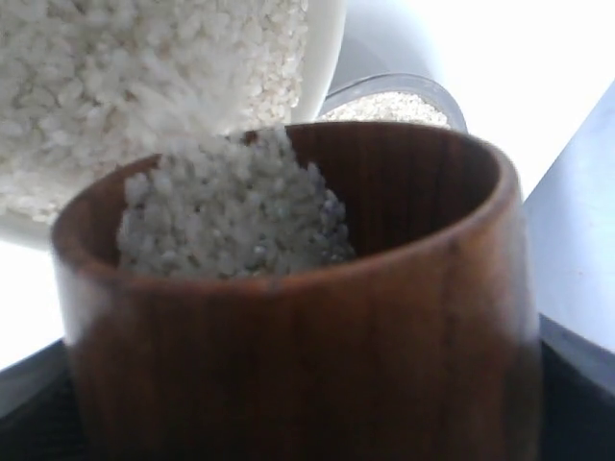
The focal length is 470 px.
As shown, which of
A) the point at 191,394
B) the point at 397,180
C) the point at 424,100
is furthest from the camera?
the point at 424,100

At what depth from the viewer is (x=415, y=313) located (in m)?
0.061

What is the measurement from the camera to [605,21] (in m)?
0.438

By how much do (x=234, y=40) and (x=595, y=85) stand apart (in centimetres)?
49.4

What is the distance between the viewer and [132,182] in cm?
10.1

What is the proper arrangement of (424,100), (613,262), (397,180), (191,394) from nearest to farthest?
(191,394) → (397,180) → (424,100) → (613,262)

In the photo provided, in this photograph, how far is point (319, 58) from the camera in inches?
6.21

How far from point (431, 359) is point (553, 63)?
418 mm

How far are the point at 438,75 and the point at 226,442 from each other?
0.279 metres

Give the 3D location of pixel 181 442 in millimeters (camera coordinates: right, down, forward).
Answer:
(-16, 30, 63)

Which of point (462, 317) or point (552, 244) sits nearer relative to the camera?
point (462, 317)

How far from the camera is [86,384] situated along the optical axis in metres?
0.071

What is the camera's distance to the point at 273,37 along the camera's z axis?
0.484 feet

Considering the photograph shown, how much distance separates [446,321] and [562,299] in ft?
2.299

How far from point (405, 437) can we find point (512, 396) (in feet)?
0.069

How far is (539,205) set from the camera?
713 millimetres

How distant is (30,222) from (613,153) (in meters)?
0.783

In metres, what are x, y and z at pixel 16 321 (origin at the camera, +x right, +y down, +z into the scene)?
(-0.111, 0.042, 0.183)

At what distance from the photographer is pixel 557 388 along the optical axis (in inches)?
3.09

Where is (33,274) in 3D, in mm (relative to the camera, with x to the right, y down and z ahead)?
(-101, 23, 177)

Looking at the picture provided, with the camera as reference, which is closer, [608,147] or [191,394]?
[191,394]

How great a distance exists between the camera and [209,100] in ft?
0.461

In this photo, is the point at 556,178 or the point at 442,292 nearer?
the point at 442,292
